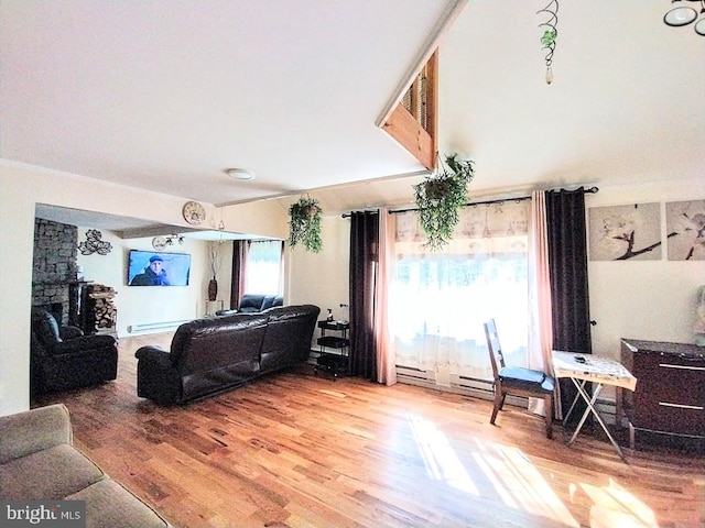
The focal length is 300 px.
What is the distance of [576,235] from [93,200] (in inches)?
192

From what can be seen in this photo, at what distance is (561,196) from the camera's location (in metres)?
3.23

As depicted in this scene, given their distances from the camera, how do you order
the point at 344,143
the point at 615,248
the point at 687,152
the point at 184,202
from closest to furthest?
1. the point at 344,143
2. the point at 687,152
3. the point at 615,248
4. the point at 184,202

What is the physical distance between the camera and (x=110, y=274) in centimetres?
617

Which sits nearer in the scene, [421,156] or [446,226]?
[421,156]

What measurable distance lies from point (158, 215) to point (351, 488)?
11.1ft

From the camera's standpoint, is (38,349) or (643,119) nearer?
(643,119)

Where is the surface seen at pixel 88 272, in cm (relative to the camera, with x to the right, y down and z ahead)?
(-509, 16, 586)

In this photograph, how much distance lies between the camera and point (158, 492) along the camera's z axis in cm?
197

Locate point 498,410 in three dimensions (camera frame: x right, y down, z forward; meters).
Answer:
(1.47, 1.48, 3.05)

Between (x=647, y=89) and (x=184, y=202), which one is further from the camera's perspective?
(x=184, y=202)

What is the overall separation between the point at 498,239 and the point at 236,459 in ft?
11.3

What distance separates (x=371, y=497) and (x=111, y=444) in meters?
2.17

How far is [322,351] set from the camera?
4.90 metres

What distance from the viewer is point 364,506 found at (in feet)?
6.21

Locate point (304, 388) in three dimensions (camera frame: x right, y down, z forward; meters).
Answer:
(-0.61, 1.60, 3.89)

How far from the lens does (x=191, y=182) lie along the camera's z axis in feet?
10.0

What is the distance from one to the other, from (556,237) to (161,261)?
7.46m

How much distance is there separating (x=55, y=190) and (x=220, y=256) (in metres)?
5.17

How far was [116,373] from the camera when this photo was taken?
3.99 metres

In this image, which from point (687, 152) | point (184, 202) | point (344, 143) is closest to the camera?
point (344, 143)

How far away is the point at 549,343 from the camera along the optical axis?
3.19 meters

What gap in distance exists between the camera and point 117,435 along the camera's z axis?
265 cm
